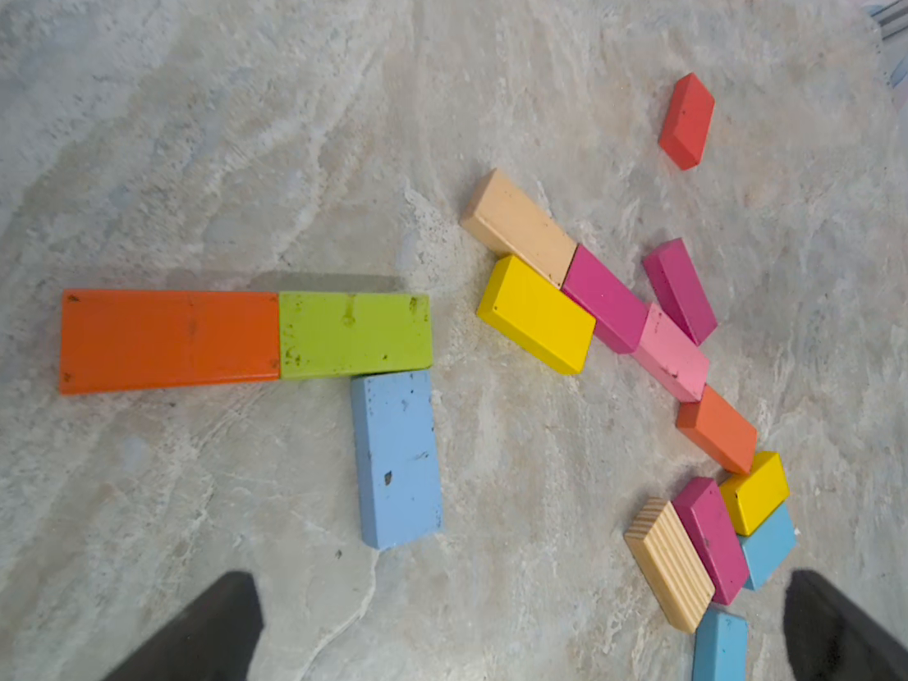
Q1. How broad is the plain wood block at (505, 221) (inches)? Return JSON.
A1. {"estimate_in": 1.2}

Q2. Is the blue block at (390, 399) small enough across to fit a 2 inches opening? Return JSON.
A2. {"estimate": true}

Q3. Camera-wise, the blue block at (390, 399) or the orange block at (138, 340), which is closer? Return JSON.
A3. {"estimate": "orange block"}

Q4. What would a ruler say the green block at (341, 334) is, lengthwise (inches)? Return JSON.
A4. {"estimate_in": 2.2}

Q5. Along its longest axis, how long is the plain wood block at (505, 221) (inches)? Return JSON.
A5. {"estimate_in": 2.3}

